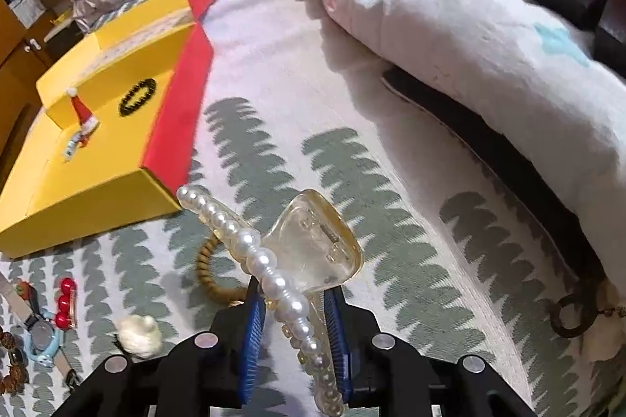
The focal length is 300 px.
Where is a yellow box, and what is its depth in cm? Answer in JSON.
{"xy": [123, 178], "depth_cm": 18.6}
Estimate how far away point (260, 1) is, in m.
0.39
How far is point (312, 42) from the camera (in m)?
0.31
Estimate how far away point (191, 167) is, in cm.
25.1
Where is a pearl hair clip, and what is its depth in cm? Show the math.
Location: (311, 251)
Endpoints: (264, 298), (354, 238)
Size in pixels = √((354 − 264)² + (298 − 238)²) = 108 px
True size ≈ 3.7 cm
Depth = focal length × true size / size in pixels = 300 × 3.7 / 108 = 10.3 cm
